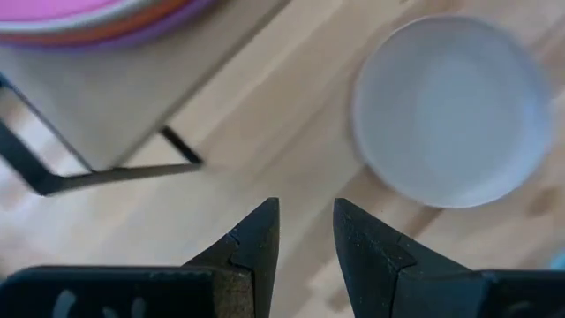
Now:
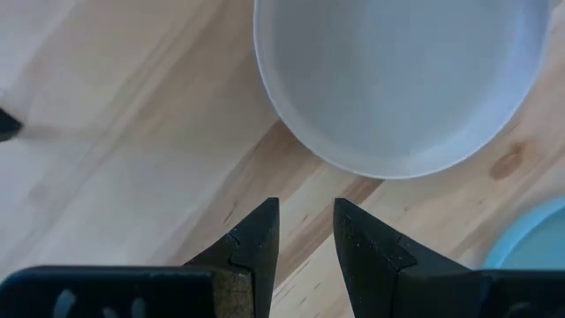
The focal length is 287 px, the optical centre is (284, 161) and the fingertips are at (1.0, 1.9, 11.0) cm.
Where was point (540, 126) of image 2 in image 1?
[561, 180]
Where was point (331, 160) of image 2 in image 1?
[402, 190]
